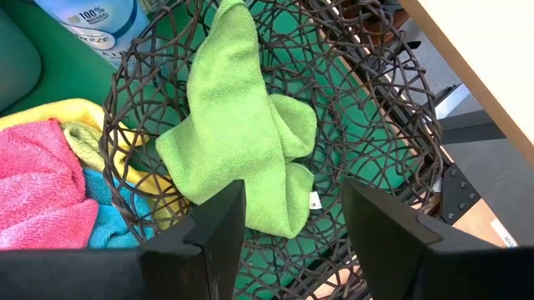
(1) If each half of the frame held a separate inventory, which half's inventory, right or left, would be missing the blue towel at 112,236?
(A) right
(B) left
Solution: A
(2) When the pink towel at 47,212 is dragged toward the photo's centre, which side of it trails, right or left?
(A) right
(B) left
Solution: B
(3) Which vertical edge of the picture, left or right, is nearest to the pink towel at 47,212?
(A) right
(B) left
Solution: B
